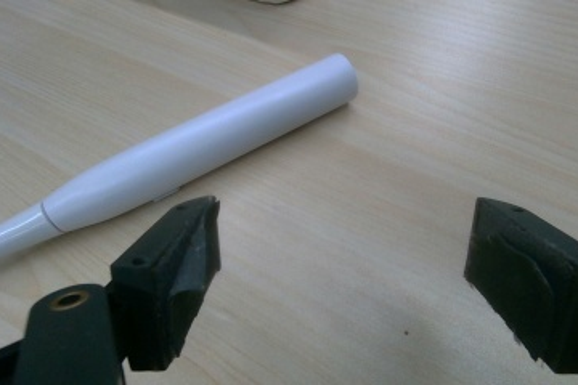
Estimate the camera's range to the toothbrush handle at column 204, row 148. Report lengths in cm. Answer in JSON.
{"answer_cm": 15.9}
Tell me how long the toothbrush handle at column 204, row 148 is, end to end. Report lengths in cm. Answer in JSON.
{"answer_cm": 15.2}
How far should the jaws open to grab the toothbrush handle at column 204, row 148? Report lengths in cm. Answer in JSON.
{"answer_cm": 2.4}
